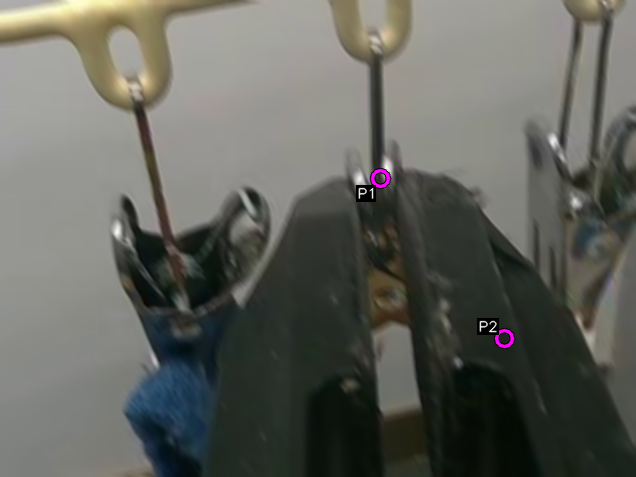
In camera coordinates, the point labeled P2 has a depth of 2.7 inches.
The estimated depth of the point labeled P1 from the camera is 4.6 inches.
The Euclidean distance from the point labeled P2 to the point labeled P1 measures 2.1 inches.
